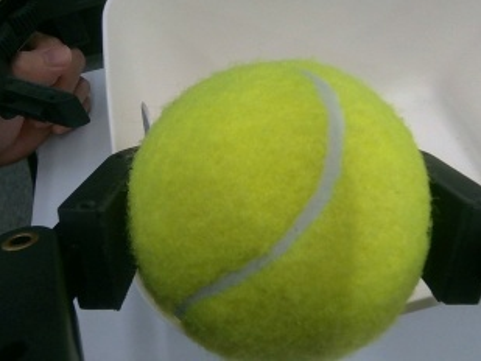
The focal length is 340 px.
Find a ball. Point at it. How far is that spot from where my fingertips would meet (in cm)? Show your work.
Where the fingertips would meet: pixel (269, 193), depth ≈ 11.2 cm
Ball: pixel (279, 210), depth ≈ 6.0 cm
Forward = object depth - fingertip depth = 6.0 - 11.2 = -5.2 cm
Right of the fingertips ≈ -0.2 cm
Down from the fingertips ≈ 0.0 cm
Total distance = √(forward² + right² + down²) = √((-5.2)² + (-0.2)² + 0.0²) = 5.2 cm
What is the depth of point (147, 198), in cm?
6.8
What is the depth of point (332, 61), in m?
0.258
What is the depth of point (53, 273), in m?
0.062
